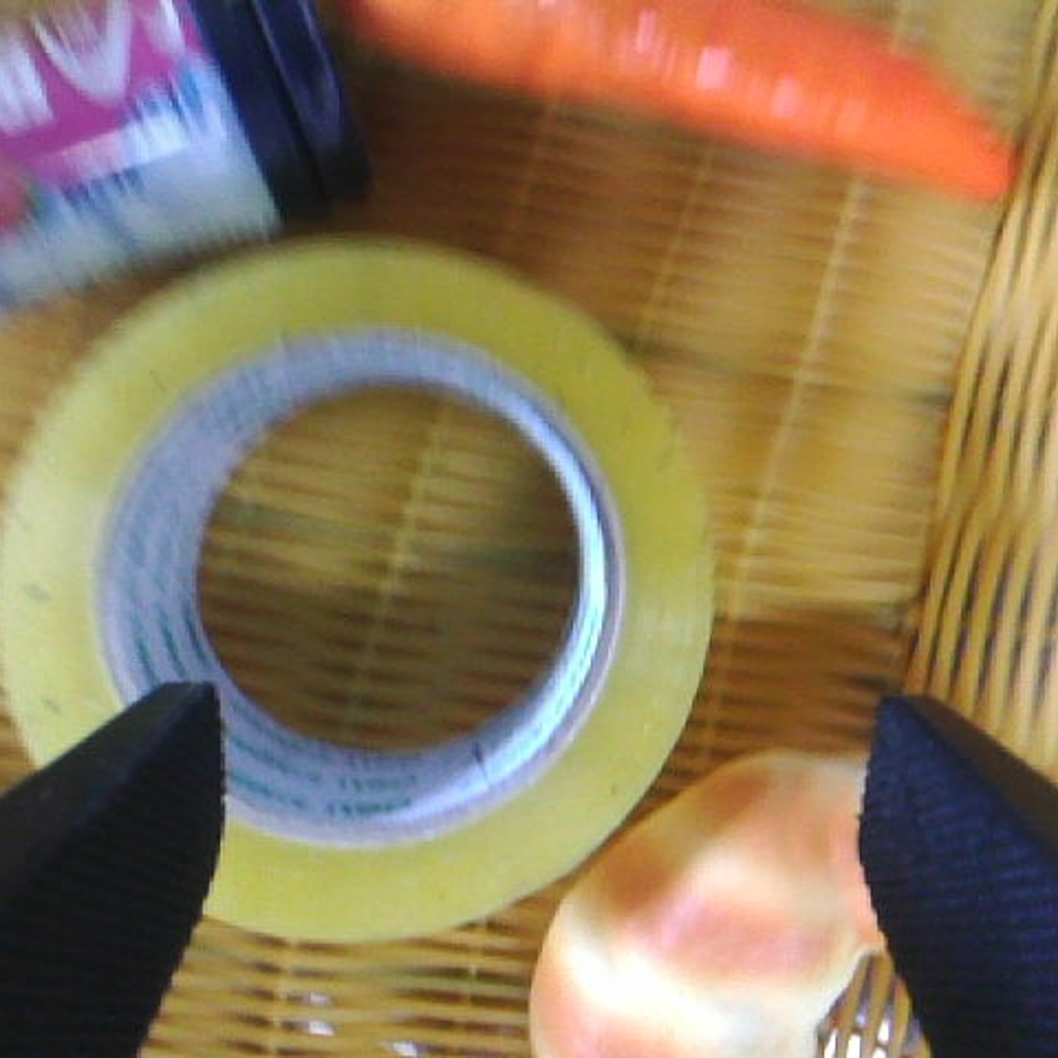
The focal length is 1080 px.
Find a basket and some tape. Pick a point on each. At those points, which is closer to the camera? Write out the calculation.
Basket: at (968, 419), depth ~ 23.2 cm
Tape: at (351, 843), depth ~ 17.2 cm
Compare the depths: 17.2 < 23.2
Closer: tape
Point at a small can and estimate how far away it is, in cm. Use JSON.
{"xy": [102, 137], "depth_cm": 17.1}
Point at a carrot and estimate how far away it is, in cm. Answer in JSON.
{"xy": [768, 76], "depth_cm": 20.0}
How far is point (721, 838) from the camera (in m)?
0.185
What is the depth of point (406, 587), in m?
0.224
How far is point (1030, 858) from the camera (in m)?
0.082
